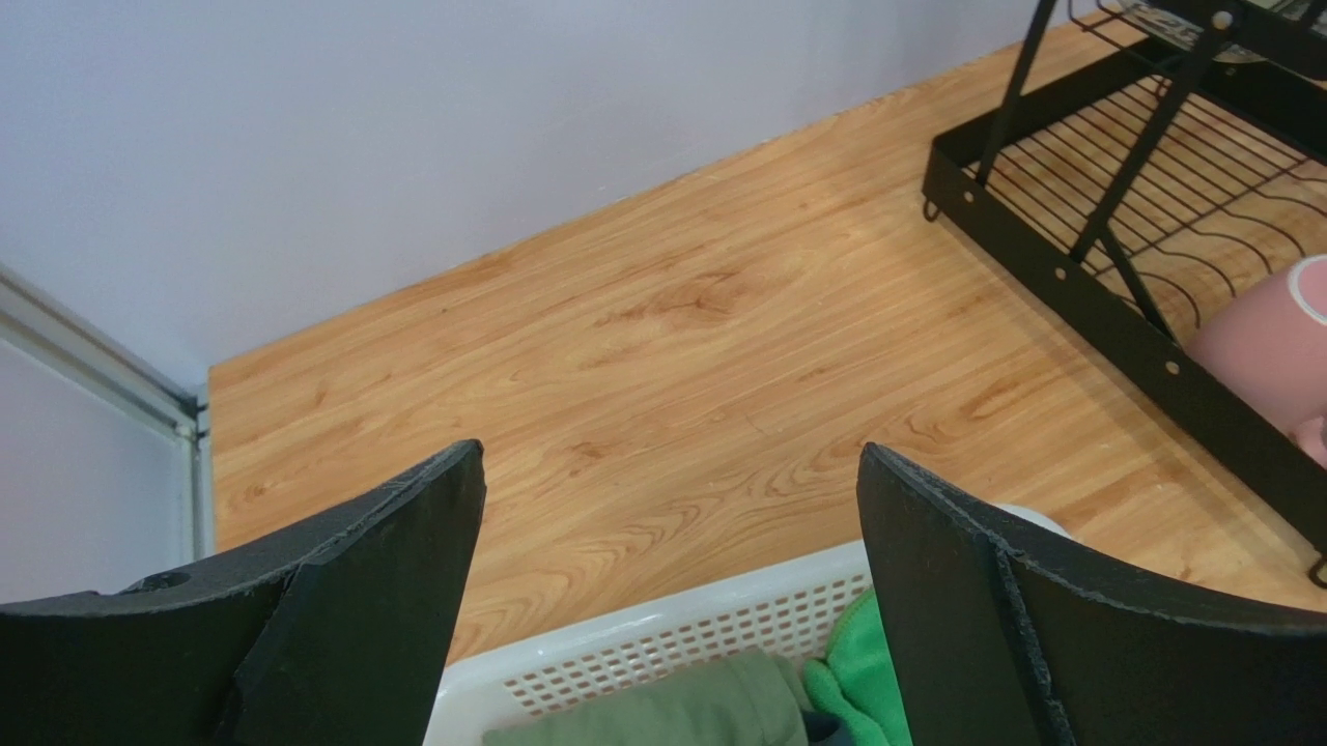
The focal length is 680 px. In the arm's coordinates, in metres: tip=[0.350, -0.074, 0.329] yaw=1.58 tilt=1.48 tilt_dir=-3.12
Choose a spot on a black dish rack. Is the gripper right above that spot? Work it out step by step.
Black dish rack: pixel (1107, 208)
Where the gripper would land: (742, 682)
Gap right in the picture ≈ 0.247 m
Gap up in the picture ≈ 0.263 m
Picture right, in the arm's axes = (cos(yaw), sin(yaw)) = (cos(1.58), sin(1.58)) = (-0.009, 1.000)
Picture up, in the arm's axes = (-sin(yaw), cos(yaw)) = (-1.000, -0.009)
Move = gap right · picture right + gap up · picture up = 0.247 · (-0.009, 1.000) + 0.263 · (-1.000, -0.009) = (-0.265, 0.245) m
Target = tip + move = (0.350, -0.074) + (-0.265, 0.245) = (0.085, 0.171) m
Distance to move = √((-0.265)² + 0.245²) = 0.361 m
Lined up (within 0.02 m)? 0.361 ≥ 0.02, so no
